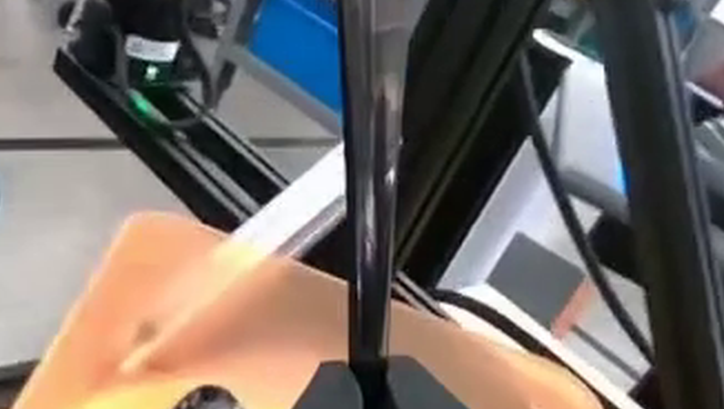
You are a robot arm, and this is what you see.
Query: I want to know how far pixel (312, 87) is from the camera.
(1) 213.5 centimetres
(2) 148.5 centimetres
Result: 1
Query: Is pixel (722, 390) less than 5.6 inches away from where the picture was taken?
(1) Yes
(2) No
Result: 2
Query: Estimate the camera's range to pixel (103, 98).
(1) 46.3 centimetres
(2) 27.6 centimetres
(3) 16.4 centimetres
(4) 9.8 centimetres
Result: 1
